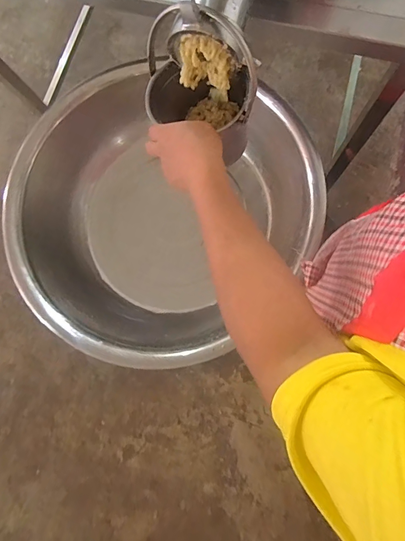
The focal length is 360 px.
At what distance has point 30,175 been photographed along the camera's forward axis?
0.742 m

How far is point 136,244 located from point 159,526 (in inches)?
34.82

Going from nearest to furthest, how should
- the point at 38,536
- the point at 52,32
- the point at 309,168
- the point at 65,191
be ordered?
the point at 309,168 → the point at 65,191 → the point at 38,536 → the point at 52,32

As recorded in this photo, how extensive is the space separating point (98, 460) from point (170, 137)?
1.181 meters

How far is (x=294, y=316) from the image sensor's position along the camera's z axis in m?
0.296

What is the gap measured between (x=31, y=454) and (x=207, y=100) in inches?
49.15

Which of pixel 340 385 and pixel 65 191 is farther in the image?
pixel 65 191

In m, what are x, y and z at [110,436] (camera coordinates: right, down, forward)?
(-0.286, 0.509, 1.282)

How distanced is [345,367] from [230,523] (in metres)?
1.198

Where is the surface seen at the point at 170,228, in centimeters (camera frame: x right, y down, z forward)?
(-7.7, -11.1, 89.7)

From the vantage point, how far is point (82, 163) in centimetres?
80.3

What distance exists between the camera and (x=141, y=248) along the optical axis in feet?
2.888

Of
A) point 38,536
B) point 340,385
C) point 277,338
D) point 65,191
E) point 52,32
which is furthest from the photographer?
point 52,32

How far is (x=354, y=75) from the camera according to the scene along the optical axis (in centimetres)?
97.4

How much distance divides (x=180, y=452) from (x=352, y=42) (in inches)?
47.78

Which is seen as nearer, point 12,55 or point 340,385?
point 340,385

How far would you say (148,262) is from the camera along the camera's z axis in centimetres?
87.4

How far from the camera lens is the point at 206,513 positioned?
4.174 feet

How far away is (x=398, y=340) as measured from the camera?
22.6 cm

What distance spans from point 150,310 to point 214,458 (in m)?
0.658

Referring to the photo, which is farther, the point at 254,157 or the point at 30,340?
the point at 30,340

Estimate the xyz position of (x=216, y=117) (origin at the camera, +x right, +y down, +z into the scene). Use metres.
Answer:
(0.021, -0.230, 0.509)

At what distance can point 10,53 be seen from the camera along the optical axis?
1.445 meters
